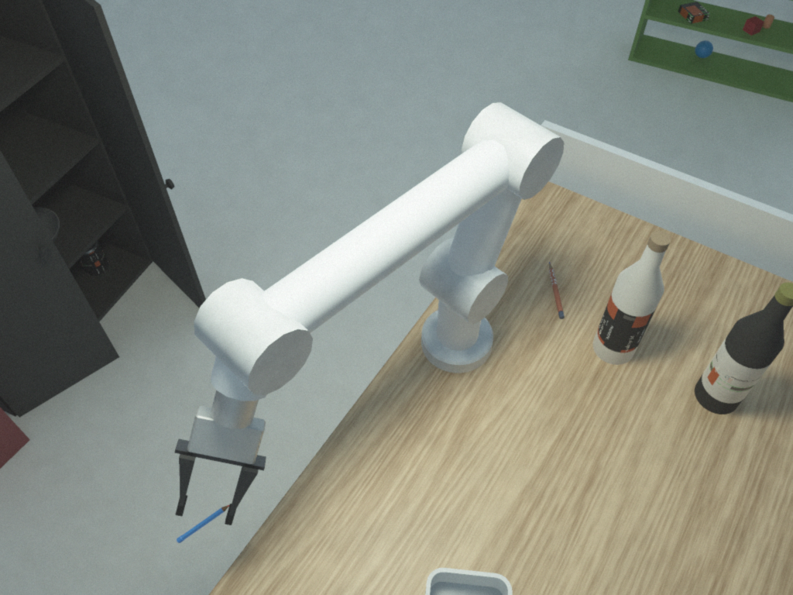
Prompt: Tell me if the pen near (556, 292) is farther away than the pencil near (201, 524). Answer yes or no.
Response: Yes.

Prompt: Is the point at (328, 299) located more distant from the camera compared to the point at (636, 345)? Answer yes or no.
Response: No.

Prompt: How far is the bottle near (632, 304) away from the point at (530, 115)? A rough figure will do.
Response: 169 centimetres.

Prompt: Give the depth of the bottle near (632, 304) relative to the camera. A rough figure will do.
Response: 116 centimetres.

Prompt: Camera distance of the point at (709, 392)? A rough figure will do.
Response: 122 centimetres.

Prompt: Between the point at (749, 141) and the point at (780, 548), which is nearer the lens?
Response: The point at (780, 548).

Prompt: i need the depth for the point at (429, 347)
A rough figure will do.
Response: 128 centimetres.

